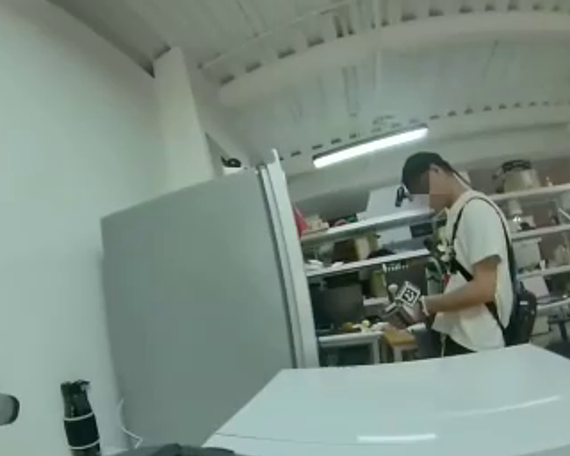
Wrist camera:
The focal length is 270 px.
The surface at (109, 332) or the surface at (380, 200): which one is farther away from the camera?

surface at (380, 200)

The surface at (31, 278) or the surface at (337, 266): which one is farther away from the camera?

surface at (337, 266)

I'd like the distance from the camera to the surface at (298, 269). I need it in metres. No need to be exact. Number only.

0.63

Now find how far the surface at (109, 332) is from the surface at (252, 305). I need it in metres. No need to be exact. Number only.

0.50

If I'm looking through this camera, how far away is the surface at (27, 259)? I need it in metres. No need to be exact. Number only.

0.50

